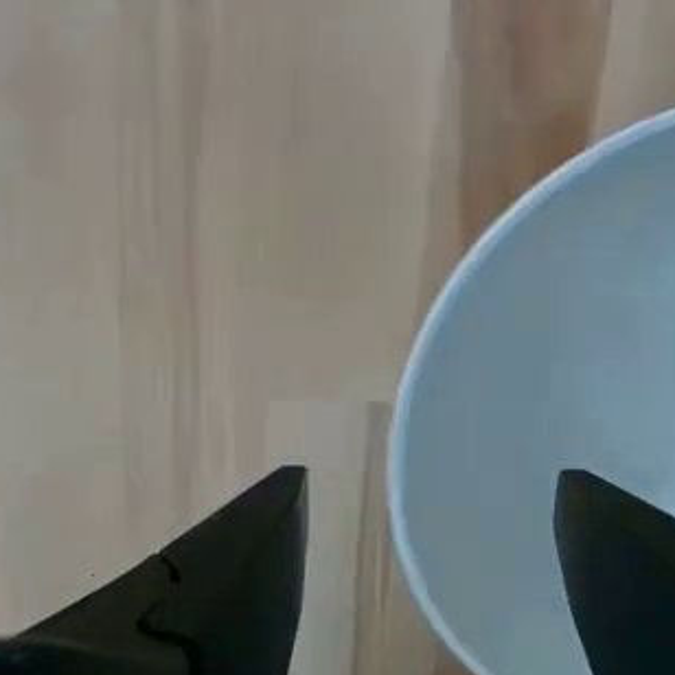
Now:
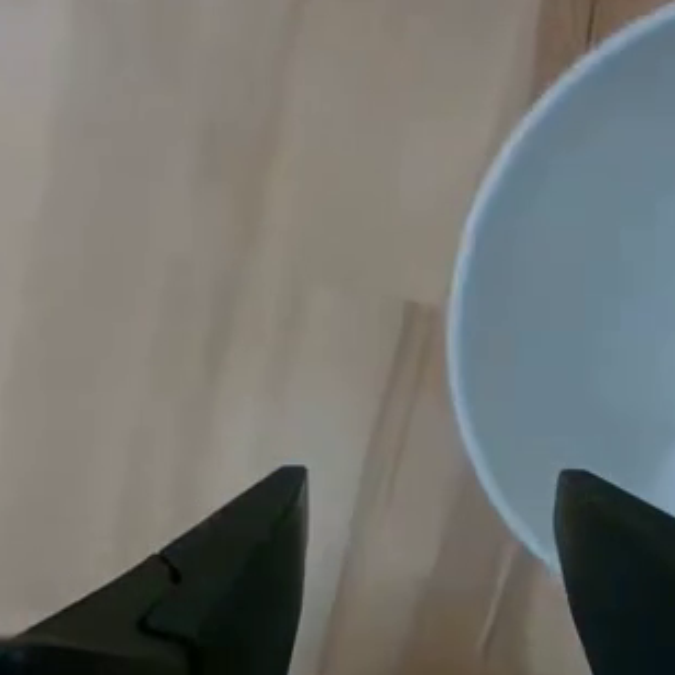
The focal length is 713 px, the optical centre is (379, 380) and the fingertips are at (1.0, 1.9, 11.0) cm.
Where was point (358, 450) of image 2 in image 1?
[346, 581]
